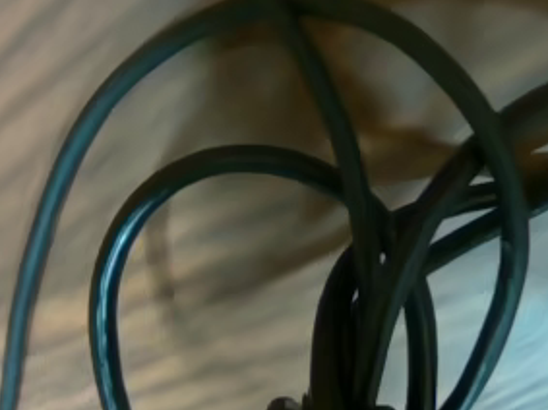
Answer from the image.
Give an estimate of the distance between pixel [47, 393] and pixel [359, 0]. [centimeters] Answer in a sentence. A string stretched from pixel [47, 393] to pixel [359, 0] would measure 13.1 centimeters.
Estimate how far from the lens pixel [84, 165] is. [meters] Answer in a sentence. In this image, the depth of pixel [84, 165] is roughly 0.137 meters.
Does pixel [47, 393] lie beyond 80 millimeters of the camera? yes
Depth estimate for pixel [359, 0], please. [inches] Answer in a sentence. Pixel [359, 0] lies at roughly 4.2 inches from the camera.
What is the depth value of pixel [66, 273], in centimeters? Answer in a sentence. From where the picture was taken, pixel [66, 273] is about 15.2 centimeters away.
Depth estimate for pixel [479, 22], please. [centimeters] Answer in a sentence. Pixel [479, 22] appears at a camera distance of 10.6 centimeters.
